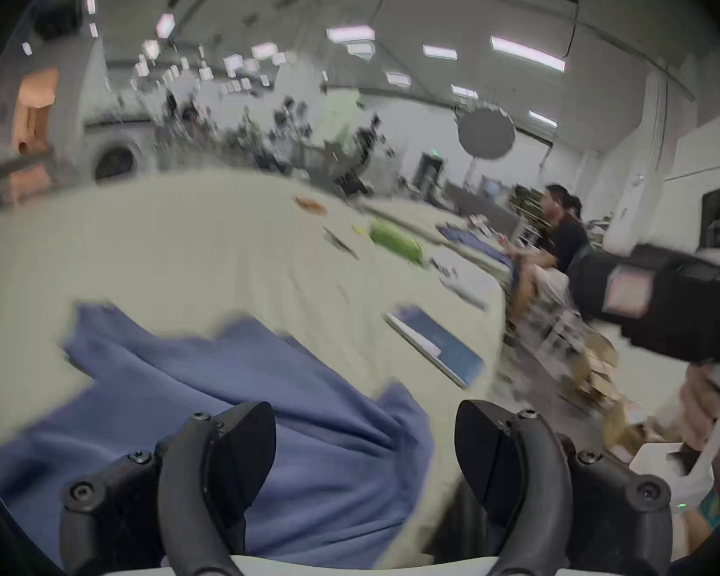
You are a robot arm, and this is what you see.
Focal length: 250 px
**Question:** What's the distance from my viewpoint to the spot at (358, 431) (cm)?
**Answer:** Around 19.3 cm.

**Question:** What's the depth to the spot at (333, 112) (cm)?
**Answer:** Around 465.9 cm.

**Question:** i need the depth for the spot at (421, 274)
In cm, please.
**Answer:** Around 54.0 cm.

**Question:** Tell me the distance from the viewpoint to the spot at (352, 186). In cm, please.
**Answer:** Around 399.8 cm.

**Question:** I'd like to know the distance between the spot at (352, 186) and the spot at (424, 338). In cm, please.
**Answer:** Around 408.7 cm.

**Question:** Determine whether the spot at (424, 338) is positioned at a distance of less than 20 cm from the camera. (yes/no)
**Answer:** No.

